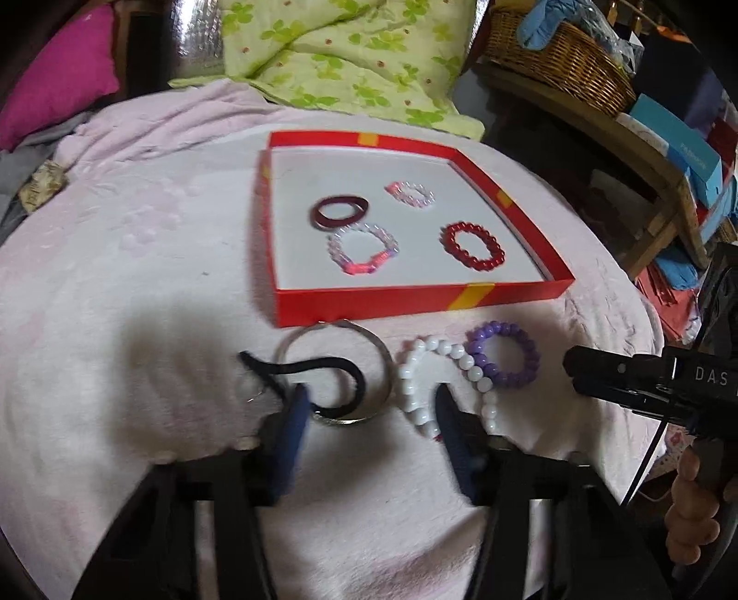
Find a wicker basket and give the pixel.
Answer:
(563, 69)

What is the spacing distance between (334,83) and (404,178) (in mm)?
512

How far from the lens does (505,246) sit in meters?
0.263

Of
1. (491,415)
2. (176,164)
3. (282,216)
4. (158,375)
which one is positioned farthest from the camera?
(176,164)

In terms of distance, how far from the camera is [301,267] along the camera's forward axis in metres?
0.185

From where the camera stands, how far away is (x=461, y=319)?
19.2cm

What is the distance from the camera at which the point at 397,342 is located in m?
0.172

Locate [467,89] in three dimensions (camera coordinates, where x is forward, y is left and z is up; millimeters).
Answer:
(754, -371, 848)

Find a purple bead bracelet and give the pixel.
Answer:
(531, 356)

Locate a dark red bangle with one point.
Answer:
[339, 210]

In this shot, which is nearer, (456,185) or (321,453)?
(321,453)

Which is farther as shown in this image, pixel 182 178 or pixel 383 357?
pixel 182 178

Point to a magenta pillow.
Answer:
(65, 74)

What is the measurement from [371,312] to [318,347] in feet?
0.125

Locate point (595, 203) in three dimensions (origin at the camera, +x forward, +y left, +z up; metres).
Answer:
(0.582, -0.667, 0.331)

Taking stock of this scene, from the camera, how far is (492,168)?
1.493 feet

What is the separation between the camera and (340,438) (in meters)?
0.133

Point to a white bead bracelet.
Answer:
(408, 379)

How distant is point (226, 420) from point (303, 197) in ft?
0.639

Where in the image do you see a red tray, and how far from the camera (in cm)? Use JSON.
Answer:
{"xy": [415, 305], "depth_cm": 17.5}

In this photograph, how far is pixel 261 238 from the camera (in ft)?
0.679

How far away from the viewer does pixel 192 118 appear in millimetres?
313

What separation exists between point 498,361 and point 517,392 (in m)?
0.026
